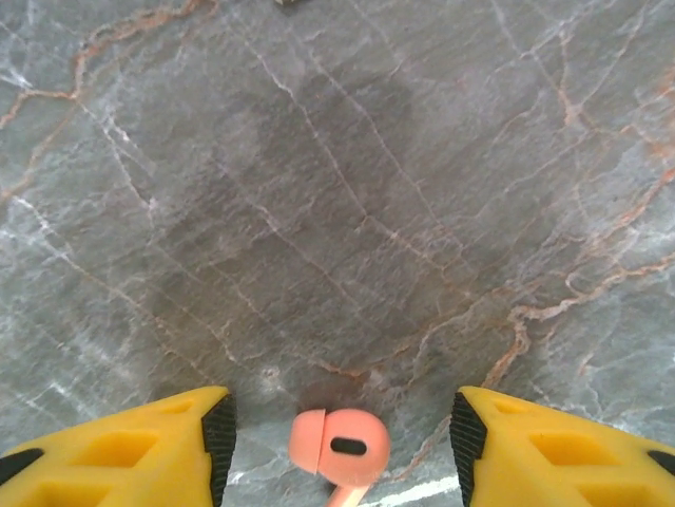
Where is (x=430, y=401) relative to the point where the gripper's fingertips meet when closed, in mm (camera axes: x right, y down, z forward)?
(20, 0, 1)

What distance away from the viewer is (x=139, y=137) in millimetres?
77

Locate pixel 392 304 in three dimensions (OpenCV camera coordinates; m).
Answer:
(0.011, 0.012, 0.088)

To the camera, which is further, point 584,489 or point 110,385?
point 110,385

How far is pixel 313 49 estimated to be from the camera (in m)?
0.07

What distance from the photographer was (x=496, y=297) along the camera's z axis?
0.288 ft

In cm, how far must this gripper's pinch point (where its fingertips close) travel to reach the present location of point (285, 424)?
1.4

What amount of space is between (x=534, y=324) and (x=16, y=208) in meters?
0.11

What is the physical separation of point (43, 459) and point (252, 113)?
0.07 m

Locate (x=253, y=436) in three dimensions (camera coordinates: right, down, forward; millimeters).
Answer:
(-21, 43, 96)

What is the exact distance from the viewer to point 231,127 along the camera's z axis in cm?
7.7

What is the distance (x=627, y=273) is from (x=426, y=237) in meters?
0.04

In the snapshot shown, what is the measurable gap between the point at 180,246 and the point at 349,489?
0.07m

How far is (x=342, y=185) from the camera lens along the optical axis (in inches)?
3.17

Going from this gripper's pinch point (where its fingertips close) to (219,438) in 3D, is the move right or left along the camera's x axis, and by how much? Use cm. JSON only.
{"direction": "left", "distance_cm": 2.5}

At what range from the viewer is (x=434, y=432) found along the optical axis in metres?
0.10

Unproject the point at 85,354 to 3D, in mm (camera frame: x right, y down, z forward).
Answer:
(-56, 23, 89)

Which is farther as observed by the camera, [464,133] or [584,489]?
[464,133]

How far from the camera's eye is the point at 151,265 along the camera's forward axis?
0.275ft

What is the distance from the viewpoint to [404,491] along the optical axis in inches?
3.98

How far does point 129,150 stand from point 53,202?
0.062 feet

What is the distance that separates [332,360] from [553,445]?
44mm

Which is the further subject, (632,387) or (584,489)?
(632,387)

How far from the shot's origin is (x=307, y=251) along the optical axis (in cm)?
8.4
